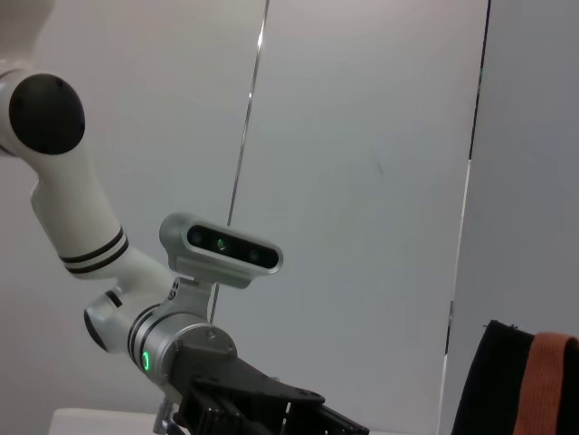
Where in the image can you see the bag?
[519,381]

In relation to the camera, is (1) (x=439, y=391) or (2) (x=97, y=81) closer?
(2) (x=97, y=81)

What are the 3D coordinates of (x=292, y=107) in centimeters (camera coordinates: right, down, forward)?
(-0.5, -18.2, 89.4)

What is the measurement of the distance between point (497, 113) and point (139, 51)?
59.5 cm

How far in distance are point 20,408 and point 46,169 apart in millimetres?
457

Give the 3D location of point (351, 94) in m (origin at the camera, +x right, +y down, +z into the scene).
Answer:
(0.094, -0.209, 0.925)

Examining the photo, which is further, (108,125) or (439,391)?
(439,391)

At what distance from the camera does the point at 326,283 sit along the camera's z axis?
89.7cm

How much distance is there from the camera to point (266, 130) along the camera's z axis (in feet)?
2.882

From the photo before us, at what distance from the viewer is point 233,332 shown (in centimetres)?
85.0

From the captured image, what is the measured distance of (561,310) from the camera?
0.787m

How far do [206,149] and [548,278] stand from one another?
546 millimetres

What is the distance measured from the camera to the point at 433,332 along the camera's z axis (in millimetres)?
943

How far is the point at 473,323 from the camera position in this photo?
0.916m

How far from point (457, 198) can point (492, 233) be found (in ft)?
0.302

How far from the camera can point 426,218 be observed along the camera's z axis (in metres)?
0.953

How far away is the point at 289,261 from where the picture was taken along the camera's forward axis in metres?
0.880
